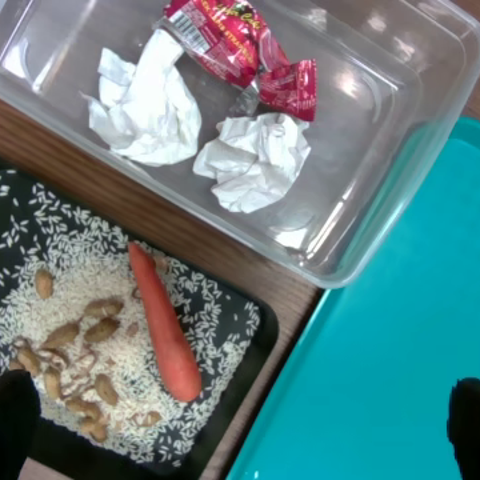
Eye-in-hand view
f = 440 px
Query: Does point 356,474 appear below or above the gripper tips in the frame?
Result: Point 356,474 appears below the gripper tips in the frame.
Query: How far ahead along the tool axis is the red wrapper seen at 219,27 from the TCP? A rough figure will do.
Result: Close to 11 in.
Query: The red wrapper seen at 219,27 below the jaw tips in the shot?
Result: No.
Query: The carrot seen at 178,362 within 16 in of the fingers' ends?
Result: Yes
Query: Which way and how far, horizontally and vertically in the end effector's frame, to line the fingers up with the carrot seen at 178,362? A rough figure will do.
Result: The in-plane displacement from the gripper axis to the carrot seen at 178,362 amounts to 2 in to the left and 6 in down.
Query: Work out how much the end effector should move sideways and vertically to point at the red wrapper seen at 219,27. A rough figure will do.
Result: That's 1 in to the left and 3 in up.
